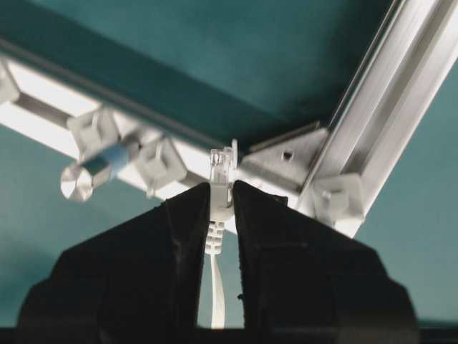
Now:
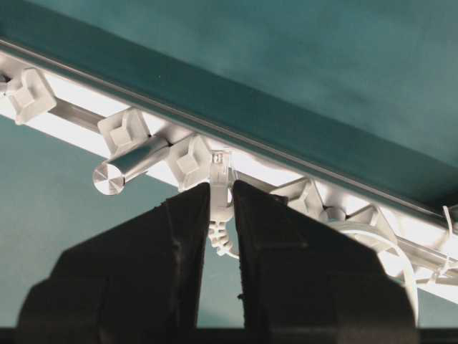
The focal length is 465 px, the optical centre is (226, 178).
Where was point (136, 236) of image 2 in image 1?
on the gripper
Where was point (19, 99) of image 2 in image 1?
out of view
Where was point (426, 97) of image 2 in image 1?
[231, 39]
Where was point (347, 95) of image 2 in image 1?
[160, 34]
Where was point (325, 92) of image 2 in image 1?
[139, 31]
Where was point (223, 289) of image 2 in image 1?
[54, 227]
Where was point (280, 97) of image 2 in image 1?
[98, 33]
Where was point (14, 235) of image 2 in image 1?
out of view
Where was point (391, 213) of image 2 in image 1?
[182, 145]
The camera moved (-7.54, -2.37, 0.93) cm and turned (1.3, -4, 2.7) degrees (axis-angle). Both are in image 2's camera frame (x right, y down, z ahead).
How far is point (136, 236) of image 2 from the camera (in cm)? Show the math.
Same point in image 1: it moves with the camera, so can't triangulate
Depth by eye: about 9.3 cm
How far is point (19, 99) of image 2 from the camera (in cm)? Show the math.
Same point in image 1: out of view, so can't triangulate
Depth by eye: about 21.1 cm
